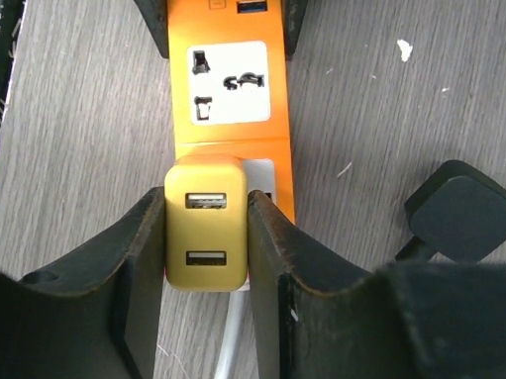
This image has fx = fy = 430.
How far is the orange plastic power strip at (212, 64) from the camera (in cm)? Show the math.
Real span: about 4.7 cm
Edge pixels: (171, 67), (284, 61)
Apparent span = sqrt((284 - 171)^2 + (67 - 61)^2) = 113 px
Depth = focal length * real span / apparent span = 430 * 4.7 / 113 = 17.9 cm
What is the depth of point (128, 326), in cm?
8.6
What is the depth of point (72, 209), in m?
0.219
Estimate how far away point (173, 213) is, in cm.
13.1
